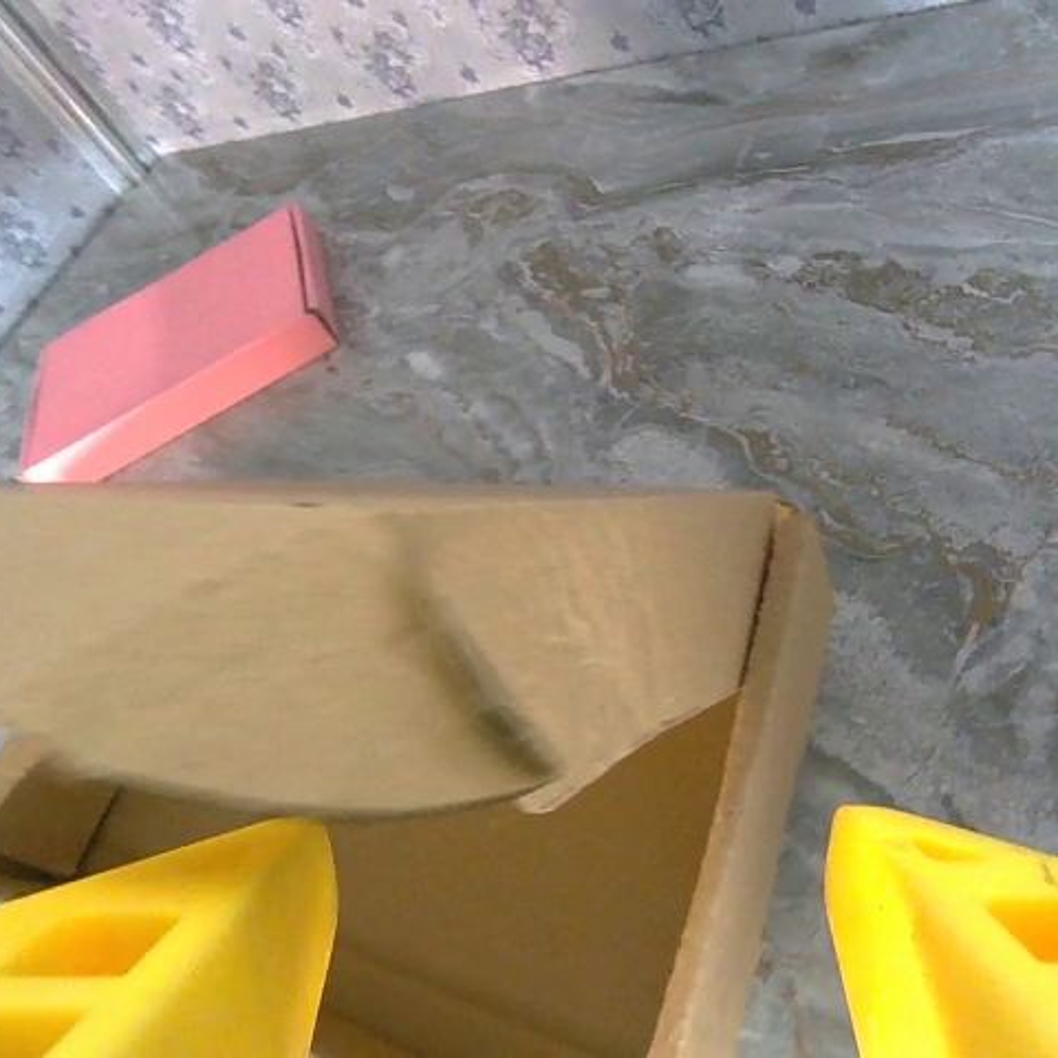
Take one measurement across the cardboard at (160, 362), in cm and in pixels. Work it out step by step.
Actual span: about 20.6 cm
Edges: (26, 439), (324, 269)
Apparent span = sqrt((324 - 26)^2 + (439 - 269)^2) = 343 px
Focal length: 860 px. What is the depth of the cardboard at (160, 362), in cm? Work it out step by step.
Distance from the camera = focal length * actual span / apparent span = 860 * 20.6 / 343 = 51.7 cm
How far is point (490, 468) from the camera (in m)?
0.390
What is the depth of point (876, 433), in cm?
32.3
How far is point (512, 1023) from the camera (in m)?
0.253
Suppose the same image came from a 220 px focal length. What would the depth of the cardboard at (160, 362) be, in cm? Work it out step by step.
Distance from the camera = focal length * actual span / apparent span = 220 * 20.6 / 343 = 13.2 cm
